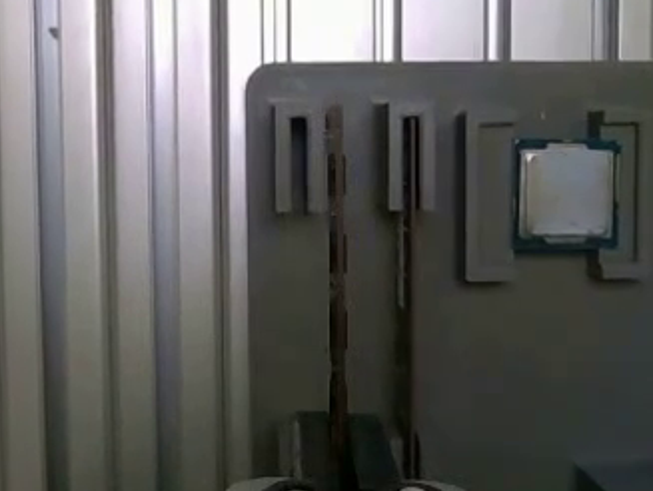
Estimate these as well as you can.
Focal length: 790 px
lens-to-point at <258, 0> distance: 0.27 meters
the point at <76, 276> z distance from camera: 0.27 meters
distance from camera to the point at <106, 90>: 0.27 meters
